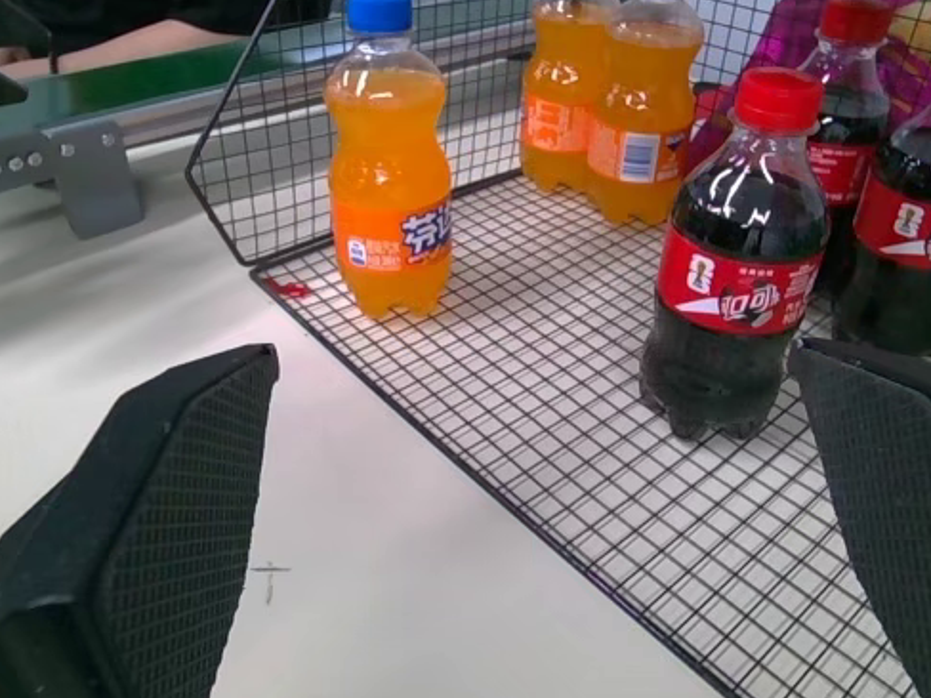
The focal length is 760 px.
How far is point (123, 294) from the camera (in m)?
0.421
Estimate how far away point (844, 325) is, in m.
0.383
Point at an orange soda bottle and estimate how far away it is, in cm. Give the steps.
Pixel: (647, 107)
Endpoints: (610, 81), (692, 94)
Apparent span = √((692 − 610)² + (94 − 81)²) = 83 px
True span ≈ 5.1 cm
Distance from the camera = focal length × true span ÷ apparent span = 760 × 5.1 ÷ 83 = 46.7 cm
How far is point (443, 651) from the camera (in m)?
0.254
